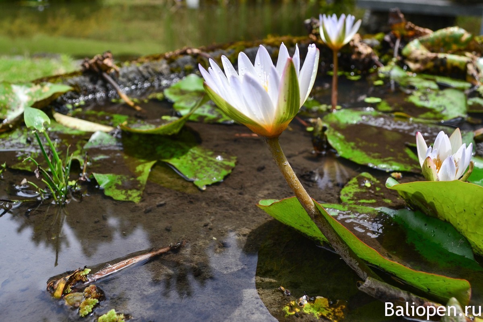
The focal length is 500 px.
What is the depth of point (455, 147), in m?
0.49
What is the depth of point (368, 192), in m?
0.60
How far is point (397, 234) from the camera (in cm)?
50.5
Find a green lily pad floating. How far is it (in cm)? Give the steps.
Pixel: (368, 253)
Opposite edges: (261, 201), (468, 300)
Size in the image = √((468 - 261)² + (300 - 201)²) = 229 px
Physical size ≈ 19.9 cm
Distance = focal length · physical size / size in the image = 500 · 19.9 / 229 = 43.4 cm
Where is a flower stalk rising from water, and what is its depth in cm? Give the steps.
Pixel: (272, 116)
Opposite edges: (241, 52), (363, 278)
Size in the image = √((363 - 241)² + (278 - 52)²) = 257 px
Physical size ≈ 20.6 cm
Distance = focal length · physical size / size in the image = 500 · 20.6 / 257 = 40.1 cm
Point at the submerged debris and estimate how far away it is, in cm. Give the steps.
Pixel: (91, 292)
Opposite edges: (56, 298), (183, 244)
Size in the image = √((183 - 56)² + (298 - 244)²) = 138 px
Physical size ≈ 12.7 cm
Distance = focal length · physical size / size in the image = 500 · 12.7 / 138 = 46.0 cm
